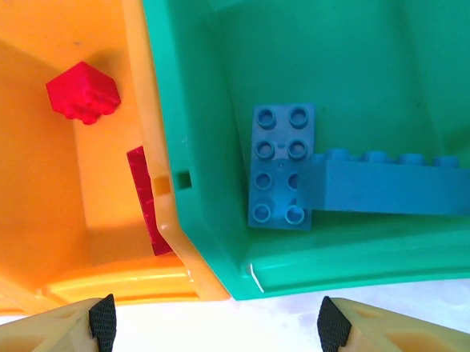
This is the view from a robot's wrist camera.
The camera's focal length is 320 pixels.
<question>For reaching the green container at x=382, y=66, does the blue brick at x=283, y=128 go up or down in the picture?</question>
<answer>Up</answer>
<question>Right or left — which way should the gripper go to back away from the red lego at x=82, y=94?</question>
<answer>Right</answer>
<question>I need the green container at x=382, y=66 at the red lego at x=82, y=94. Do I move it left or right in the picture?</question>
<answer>Left</answer>
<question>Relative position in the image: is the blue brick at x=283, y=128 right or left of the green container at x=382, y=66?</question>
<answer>Left</answer>
